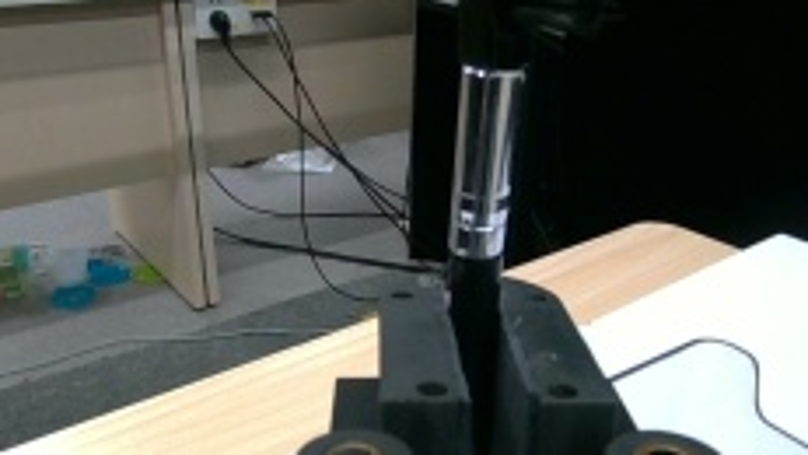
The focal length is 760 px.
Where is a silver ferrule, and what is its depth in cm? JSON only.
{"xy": [491, 89], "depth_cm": 8.7}
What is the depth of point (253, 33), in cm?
141.8
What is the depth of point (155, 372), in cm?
145.4
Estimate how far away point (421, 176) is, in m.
1.429
